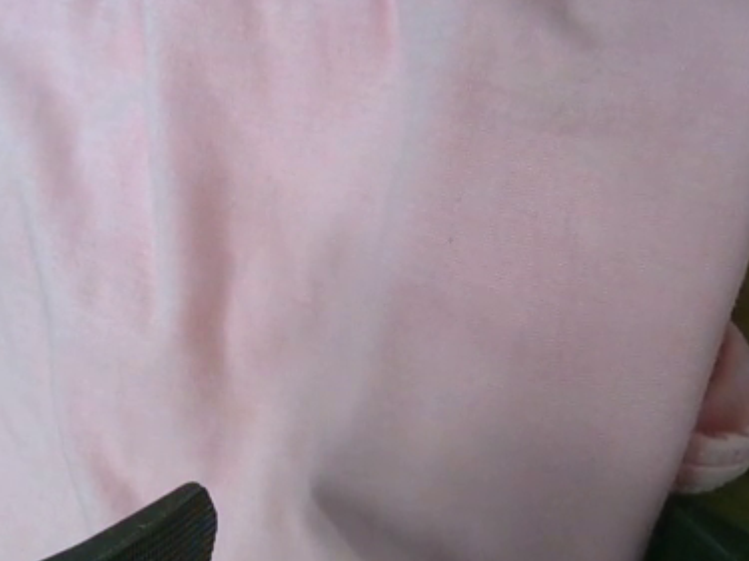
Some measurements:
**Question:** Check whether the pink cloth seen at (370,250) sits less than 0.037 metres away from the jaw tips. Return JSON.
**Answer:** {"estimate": false}

